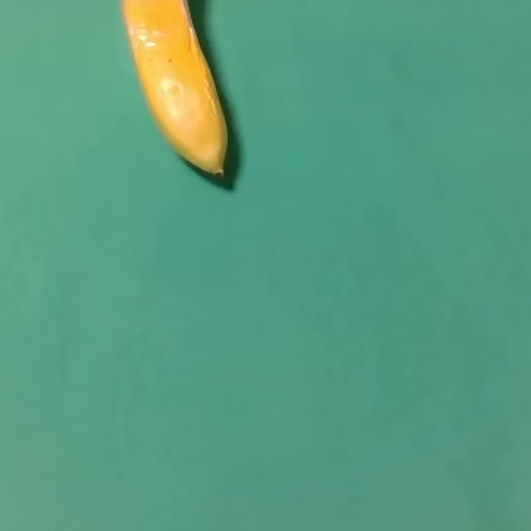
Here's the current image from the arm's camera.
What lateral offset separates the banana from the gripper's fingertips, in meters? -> 0.055 left
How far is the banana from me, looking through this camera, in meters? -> 0.408
